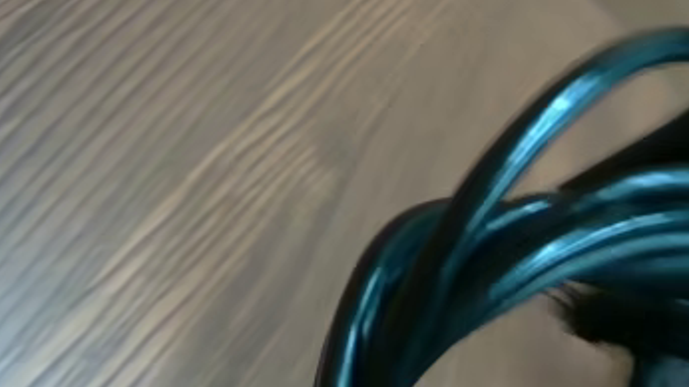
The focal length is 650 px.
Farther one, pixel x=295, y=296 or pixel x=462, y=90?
pixel x=462, y=90
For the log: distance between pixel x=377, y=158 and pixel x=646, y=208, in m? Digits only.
0.358
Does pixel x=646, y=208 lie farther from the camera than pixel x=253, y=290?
No
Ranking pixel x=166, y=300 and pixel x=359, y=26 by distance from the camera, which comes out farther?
pixel x=359, y=26
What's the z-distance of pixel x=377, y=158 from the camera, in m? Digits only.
0.457
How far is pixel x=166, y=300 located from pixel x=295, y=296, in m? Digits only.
0.076
